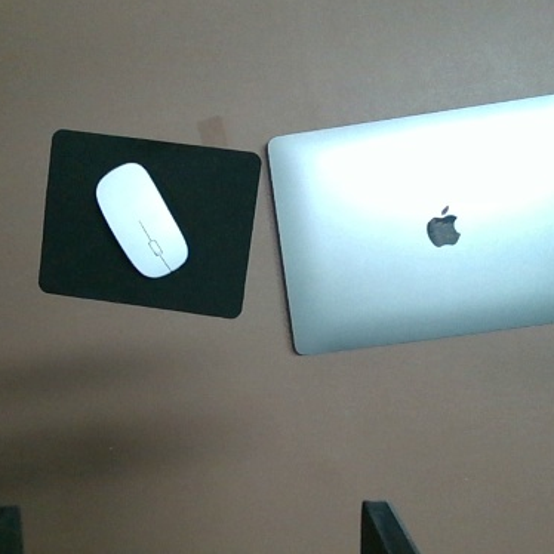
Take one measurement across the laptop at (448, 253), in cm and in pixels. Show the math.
Physical size ≈ 20.8 cm
Edge pixels: (430, 115), (460, 334)
Size in the image = sqrt((460 - 430)^2 + (334 - 115)^2) = 221 px
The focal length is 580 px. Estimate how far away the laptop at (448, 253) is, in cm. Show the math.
Distance = focal length * physical size / size in the image = 580 * 20.8 / 221 = 54.6 cm
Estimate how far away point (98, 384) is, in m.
0.59
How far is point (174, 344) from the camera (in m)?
0.57
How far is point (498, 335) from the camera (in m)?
0.55
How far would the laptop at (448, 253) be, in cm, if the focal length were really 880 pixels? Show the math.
Distance = focal length * physical size / size in the image = 880 * 20.8 / 221 = 82.8 cm
